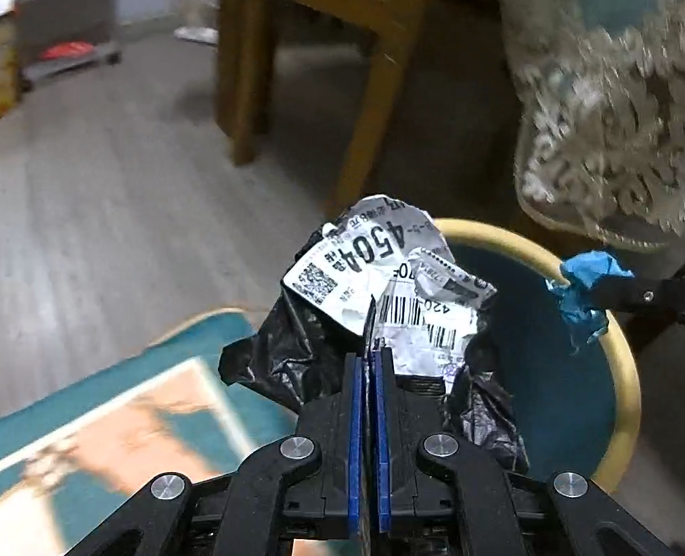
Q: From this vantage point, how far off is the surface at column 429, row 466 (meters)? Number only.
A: 0.072
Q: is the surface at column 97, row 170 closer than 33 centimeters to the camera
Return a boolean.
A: False
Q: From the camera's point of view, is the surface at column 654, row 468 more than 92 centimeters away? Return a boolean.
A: False
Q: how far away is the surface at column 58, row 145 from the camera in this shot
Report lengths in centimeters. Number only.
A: 75.9
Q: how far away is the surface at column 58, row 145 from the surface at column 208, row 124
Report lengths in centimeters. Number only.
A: 37.0
